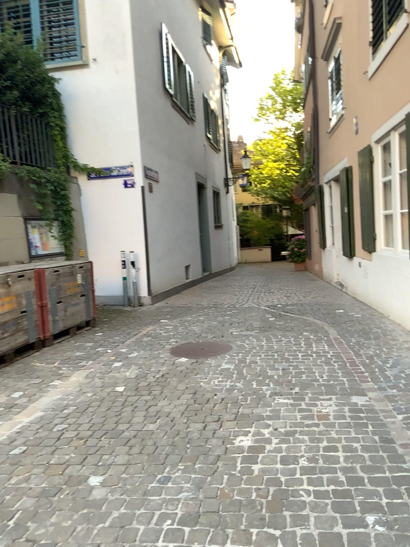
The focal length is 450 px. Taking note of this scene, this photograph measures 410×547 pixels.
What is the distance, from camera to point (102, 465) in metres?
2.49

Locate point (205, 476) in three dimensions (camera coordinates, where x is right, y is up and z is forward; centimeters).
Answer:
(0, -105, 228)

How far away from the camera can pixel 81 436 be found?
9.54ft

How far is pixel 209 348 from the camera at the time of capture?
4801 mm

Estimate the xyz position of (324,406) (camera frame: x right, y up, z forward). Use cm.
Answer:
(80, -91, 300)

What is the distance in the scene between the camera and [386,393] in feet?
10.3

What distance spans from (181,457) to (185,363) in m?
1.87

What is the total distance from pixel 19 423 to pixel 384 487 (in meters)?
2.43

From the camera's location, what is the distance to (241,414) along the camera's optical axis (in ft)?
9.87

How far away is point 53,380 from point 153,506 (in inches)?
91.8

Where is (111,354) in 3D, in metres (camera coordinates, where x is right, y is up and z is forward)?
(-0.99, -0.93, 4.85)

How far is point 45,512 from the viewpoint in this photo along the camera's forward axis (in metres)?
2.12

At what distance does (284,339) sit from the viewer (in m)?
4.95

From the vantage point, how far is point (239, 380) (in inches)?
146

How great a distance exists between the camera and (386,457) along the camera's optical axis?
7.56ft

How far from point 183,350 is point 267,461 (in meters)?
2.47
